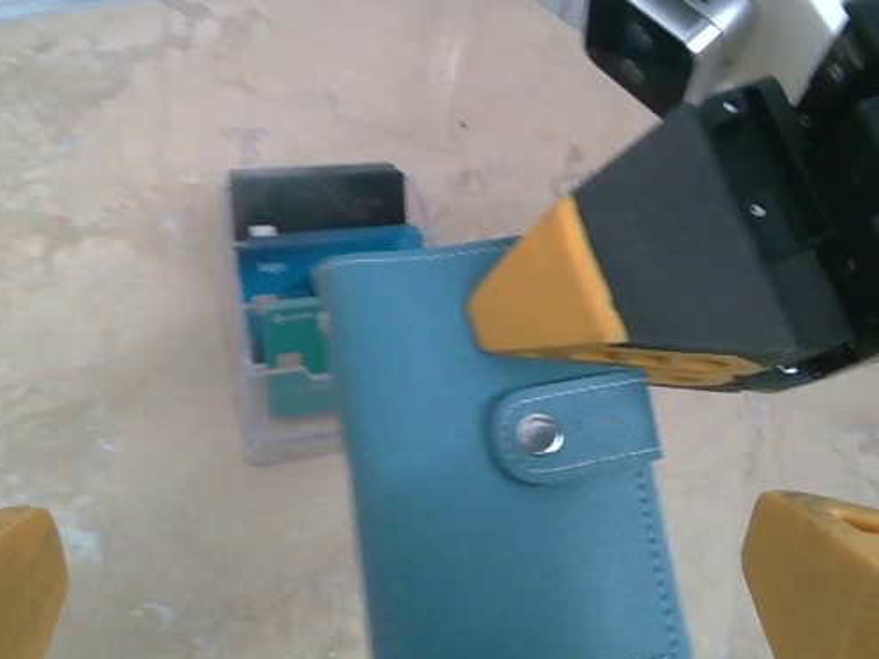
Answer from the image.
### From the camera's view, is my hand to the left of the teal credit card at [294, 322]?
No

### To reach where the silver snap at [542, 437] sits, must the teal credit card at [294, 322] move closer to the camera or farther from the camera?
Closer

### From the slate-blue card holder at [517, 566], in which camera directions and by how much does the silver snap at [542, 437] lie? Left/right, up/down, forward/back please. A rough figure will do.
Right by 7 millimeters, up by 27 millimeters, forward by 7 millimeters

### To get to the teal credit card at [294, 322], does the slate-blue card holder at [517, 566] need to travel up or down in the frame?
Up

